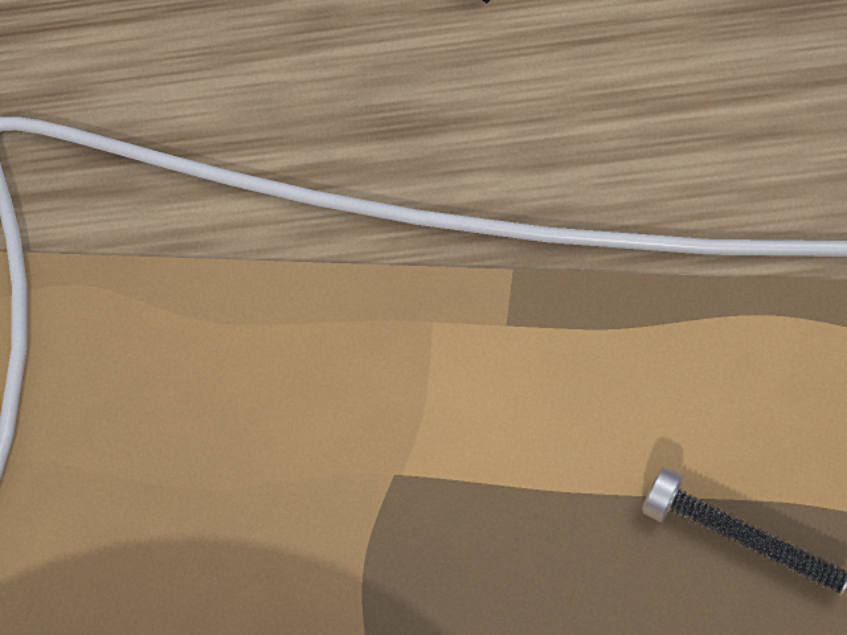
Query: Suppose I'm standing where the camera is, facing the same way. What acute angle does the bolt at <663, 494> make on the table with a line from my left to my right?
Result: 31°
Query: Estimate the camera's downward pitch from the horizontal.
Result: 61°
